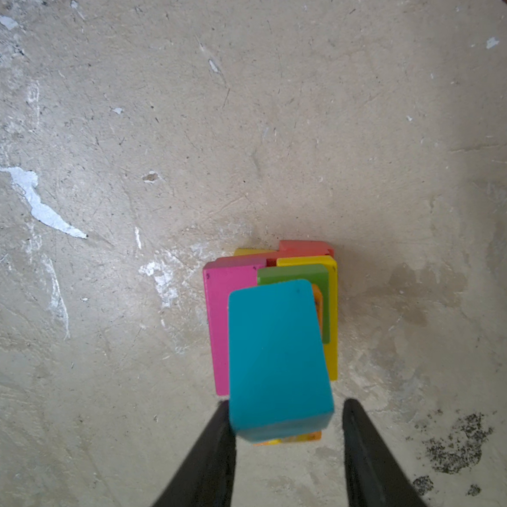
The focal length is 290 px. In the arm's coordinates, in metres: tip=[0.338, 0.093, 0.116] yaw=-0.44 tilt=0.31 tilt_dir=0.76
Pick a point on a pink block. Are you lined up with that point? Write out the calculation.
Pink block: at (218, 326)
Going straight down, the gripper lands at: (284, 419)
Offset right in the picture ≈ -0.025 m
Offset up in the picture ≈ 0.010 m
Picture right, in the arm's axes = (cos(yaw), sin(yaw)) = (cos(-0.44), sin(-0.44)) = (0.905, -0.426)
Picture up, in the arm's axes = (-sin(yaw), cos(yaw)) = (0.426, 0.905)
Move = offset right · picture right + offset up · picture up = -0.025 · (0.905, -0.426) + 0.010 · (0.426, 0.905) = (-0.018, 0.020) m
New position = tip + move = (0.338, 0.093) + (-0.018, 0.020) = (0.320, 0.113) m
Length of the move = √((-0.018)² + 0.020²) = 0.027 m
Lined up (within 0.02 m)? 0.027 ≥ 0.02, so no
